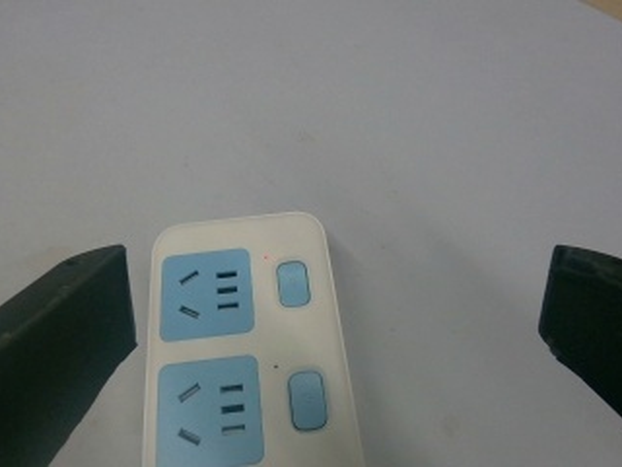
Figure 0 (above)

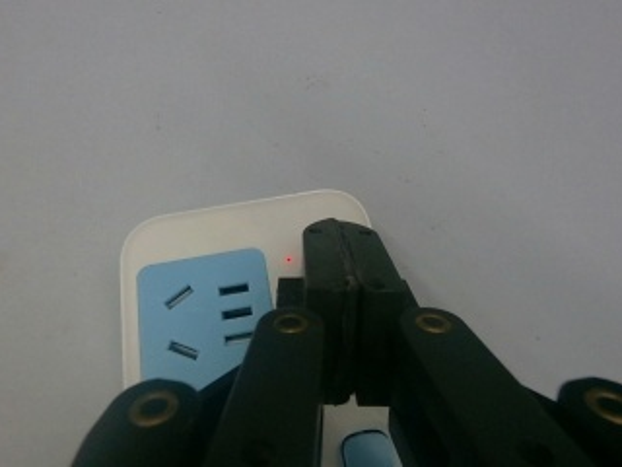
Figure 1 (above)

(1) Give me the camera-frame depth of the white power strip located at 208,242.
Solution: Measured from the camera, the white power strip located at 208,242 is 11.3 cm away.
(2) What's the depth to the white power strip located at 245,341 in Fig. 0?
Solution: Measured from the camera, the white power strip located at 245,341 in Fig. 0 is 14.8 cm away.
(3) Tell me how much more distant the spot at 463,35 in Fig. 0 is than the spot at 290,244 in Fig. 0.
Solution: The extra depth of the spot at 463,35 in Fig. 0 over the spot at 290,244 in Fig. 0 is 10.1 cm.
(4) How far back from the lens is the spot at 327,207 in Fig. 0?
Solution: The spot at 327,207 in Fig. 0 has a depth from the camera of 20.8 cm.
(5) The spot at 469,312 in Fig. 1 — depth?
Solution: The depth of the spot at 469,312 in Fig. 1 is 13.7 cm.
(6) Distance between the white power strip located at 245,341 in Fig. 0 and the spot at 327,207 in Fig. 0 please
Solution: Going straight from the white power strip located at 245,341 in Fig. 0 to the spot at 327,207 in Fig. 0 covers 8.5 cm.
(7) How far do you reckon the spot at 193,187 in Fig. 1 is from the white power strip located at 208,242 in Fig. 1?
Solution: A string stretched from the spot at 193,187 in Fig. 1 to the white power strip located at 208,242 in Fig. 1 would measure 4.6 cm.
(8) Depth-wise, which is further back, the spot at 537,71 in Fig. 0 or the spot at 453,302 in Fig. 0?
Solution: Checking the spot at 537,71 in Fig. 0 against the spot at 453,302 in Fig. 0, the farther from the camera turns out to be the spot at 537,71 in Fig. 0.
